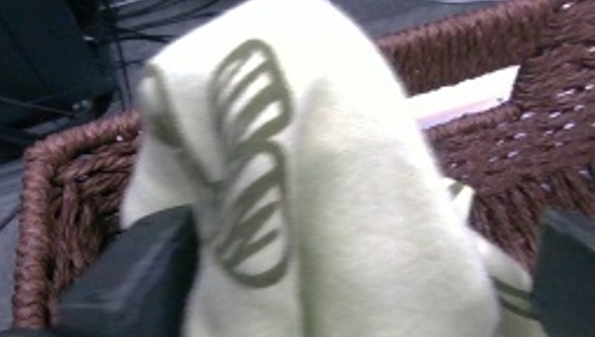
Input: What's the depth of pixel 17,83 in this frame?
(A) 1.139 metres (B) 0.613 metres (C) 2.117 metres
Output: A
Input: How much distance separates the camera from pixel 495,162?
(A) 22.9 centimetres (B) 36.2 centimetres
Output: A
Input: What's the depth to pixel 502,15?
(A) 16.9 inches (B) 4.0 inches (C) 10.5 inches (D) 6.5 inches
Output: D
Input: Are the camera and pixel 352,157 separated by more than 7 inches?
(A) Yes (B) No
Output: B
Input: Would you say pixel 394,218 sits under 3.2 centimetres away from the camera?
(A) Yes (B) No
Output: B
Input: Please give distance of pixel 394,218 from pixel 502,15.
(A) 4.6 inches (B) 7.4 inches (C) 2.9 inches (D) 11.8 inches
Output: A
